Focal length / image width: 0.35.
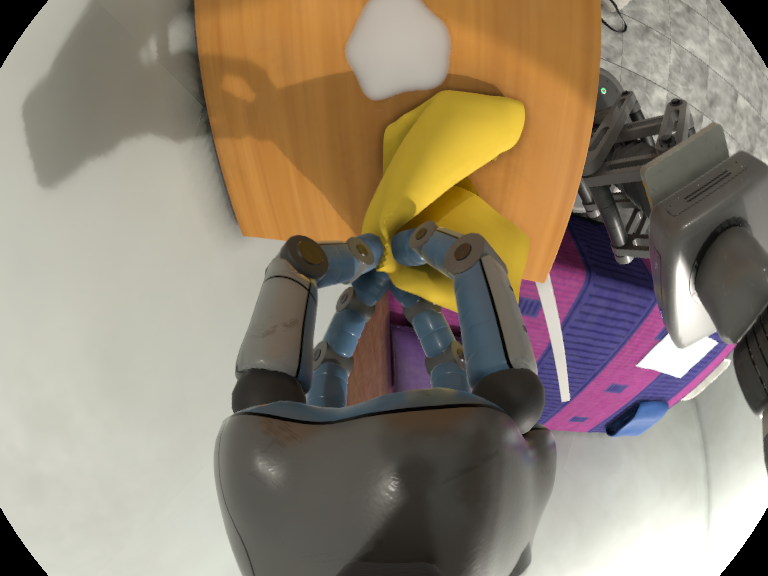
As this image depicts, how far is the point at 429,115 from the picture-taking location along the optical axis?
120 millimetres

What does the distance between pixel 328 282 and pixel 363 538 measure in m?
0.07

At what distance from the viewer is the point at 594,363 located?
862mm

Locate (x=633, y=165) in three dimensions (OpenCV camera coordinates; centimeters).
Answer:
(43.4, -21.3, 28.2)

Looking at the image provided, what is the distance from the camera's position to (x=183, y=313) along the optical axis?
0.24 m

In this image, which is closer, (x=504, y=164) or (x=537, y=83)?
(x=537, y=83)

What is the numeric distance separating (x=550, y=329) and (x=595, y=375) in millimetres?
1072

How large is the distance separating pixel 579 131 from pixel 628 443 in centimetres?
228.9

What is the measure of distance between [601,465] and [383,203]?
2.13m

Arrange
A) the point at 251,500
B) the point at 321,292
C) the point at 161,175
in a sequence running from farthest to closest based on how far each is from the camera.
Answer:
the point at 321,292
the point at 161,175
the point at 251,500

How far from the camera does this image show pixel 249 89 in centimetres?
16.8

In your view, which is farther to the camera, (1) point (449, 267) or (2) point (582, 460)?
(2) point (582, 460)

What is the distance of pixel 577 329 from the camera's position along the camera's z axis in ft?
2.58

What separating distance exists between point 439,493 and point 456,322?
97.9cm

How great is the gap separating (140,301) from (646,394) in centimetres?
191.5

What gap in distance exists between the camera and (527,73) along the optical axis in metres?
0.11

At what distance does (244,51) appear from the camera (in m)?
0.14

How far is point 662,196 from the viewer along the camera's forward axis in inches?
8.16

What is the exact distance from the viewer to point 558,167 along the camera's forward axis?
146mm

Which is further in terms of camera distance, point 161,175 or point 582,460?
point 582,460

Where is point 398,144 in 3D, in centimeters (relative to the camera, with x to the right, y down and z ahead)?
(1.0, -9.8, 16.5)

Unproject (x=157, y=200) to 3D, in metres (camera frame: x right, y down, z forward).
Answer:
(-0.223, -0.086, 0.186)

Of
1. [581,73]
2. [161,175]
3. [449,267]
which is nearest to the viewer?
[449,267]
